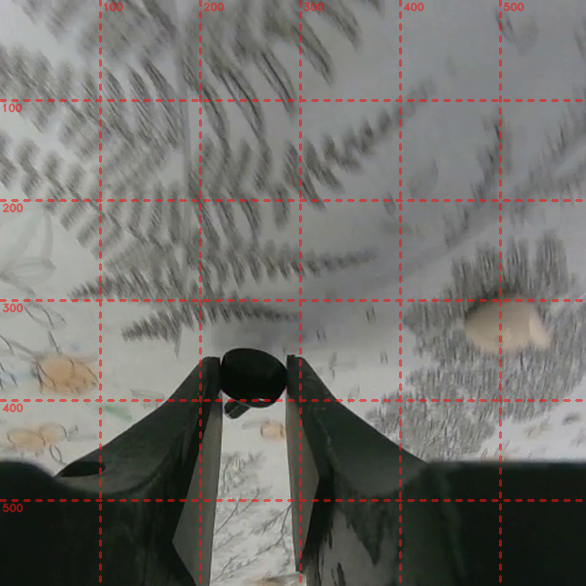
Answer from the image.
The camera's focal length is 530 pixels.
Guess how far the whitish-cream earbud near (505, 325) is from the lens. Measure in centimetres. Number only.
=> 14.7
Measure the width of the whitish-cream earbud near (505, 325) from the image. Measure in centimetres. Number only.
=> 2.3
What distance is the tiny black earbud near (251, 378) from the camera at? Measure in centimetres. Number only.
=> 14.5
